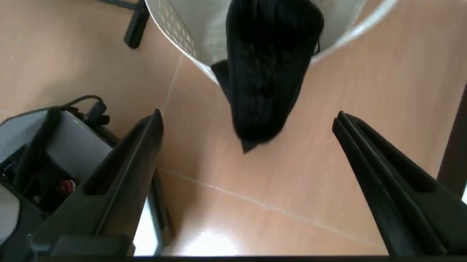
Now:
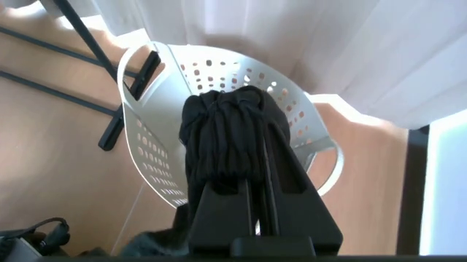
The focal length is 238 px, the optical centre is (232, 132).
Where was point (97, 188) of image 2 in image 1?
[131, 85]
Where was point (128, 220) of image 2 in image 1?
[164, 112]
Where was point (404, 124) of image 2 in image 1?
out of view
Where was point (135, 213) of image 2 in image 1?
[170, 106]
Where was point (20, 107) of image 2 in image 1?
[43, 13]
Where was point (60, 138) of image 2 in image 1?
[88, 40]
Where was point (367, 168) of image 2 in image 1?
[429, 43]
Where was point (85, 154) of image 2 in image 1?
[113, 54]
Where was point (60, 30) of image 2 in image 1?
out of view
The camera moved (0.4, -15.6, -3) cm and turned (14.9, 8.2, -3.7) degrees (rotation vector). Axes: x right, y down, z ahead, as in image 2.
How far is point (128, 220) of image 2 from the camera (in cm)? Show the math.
Same point in image 1: (164, 112)
Lens distortion: small
Corrected for the turn = (164, 112) rotated by (-14.9, -8.2, 3.7) degrees = (124, 169)
Parallax in y = 169 - 220 = -51 px
Pixels from centre = 169 - 132 = 37 px
Depth = (focal length * move down - pixels from centre * move ahead) / parallax = (238 * (-15.6) - 37 * (-3)) / (-51) = (-3712.8 - (-111)) / (-51) = -3601.8 / (-51) = 70.6 cm
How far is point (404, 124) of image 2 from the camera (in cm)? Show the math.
Same point in image 1: out of view, so can't triangulate
Depth ≈ 82.7 cm
